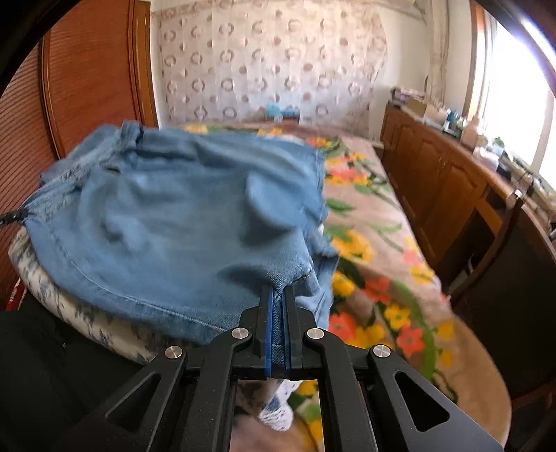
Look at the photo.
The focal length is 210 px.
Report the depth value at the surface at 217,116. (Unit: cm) 214.3 centimetres.
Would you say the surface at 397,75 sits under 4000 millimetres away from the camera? Yes.
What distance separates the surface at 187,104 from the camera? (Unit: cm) 205.3 centimetres.
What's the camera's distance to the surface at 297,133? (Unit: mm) 1372 millimetres.
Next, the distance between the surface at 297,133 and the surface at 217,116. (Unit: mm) 1264 millimetres.
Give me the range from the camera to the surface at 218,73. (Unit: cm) 182.1 centimetres.
